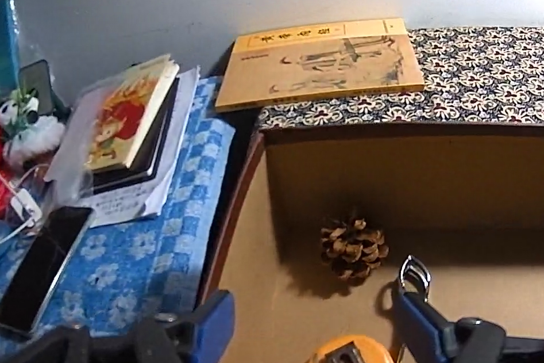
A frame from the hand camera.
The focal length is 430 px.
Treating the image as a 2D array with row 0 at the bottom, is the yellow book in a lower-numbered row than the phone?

No.

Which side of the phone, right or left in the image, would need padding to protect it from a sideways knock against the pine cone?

Right.

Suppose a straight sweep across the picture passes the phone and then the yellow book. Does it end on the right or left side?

Right.

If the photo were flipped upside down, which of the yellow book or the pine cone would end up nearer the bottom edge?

The yellow book.

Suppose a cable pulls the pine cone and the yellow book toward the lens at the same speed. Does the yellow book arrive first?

No.

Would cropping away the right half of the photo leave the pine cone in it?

No.

